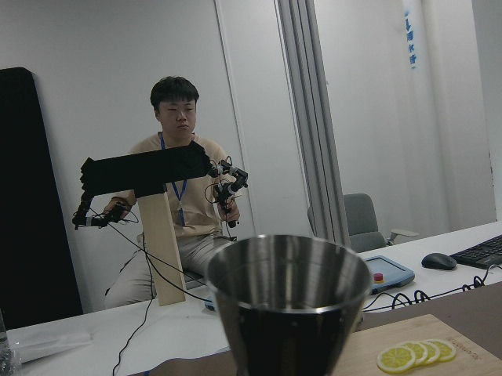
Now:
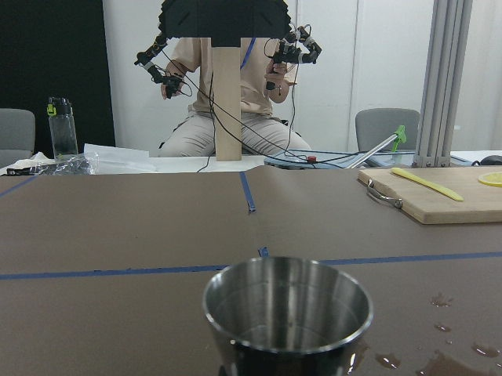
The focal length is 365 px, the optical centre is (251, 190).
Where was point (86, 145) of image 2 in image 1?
[10, 331]
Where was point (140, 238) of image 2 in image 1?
out of view
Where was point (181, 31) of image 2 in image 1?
[103, 190]
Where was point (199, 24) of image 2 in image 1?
[119, 180]
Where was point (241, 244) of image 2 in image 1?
out of view
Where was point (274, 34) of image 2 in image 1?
[194, 174]
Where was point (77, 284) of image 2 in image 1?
out of view
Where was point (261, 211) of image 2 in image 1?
out of view
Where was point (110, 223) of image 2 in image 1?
out of view
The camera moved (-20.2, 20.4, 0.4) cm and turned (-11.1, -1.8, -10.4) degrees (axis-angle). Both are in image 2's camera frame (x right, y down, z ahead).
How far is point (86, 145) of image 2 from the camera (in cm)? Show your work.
Same point in image 1: (10, 331)
Lens distortion: small
With the camera's turn undone = (10, 331) rotated by (11.1, 1.8, 10.4) degrees = (22, 212)
Parallax in y = 212 - 145 = 67 px
Pixels from centre = 212 - 190 = 22 px
Depth = (focal length * move down - pixels from centre * move ahead) / parallax = (365 * 20.4 - 22 * 0.4) / 67 = (7446 - 8.8) / 67 = 7437.2 / 67 = 111.0 cm
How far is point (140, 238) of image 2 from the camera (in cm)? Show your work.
Same point in image 1: out of view, so can't triangulate
Estimated depth ~ 42.9 cm
